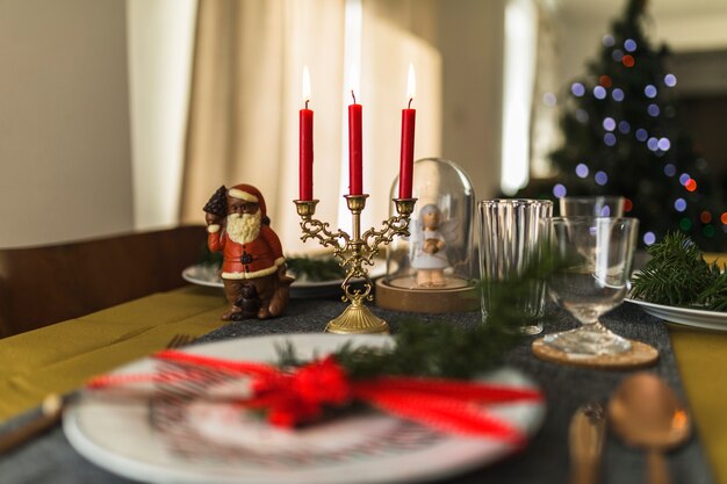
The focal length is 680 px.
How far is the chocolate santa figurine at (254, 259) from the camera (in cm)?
92.4
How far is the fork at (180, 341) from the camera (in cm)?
75.1
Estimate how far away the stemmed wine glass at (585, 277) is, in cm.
70.4
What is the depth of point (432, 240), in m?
1.03
